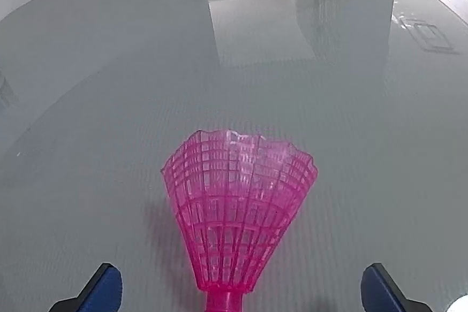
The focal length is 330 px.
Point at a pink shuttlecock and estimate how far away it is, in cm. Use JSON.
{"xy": [236, 190], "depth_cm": 12.0}
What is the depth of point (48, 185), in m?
0.189
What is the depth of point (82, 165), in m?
0.196
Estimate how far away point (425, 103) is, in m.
0.194
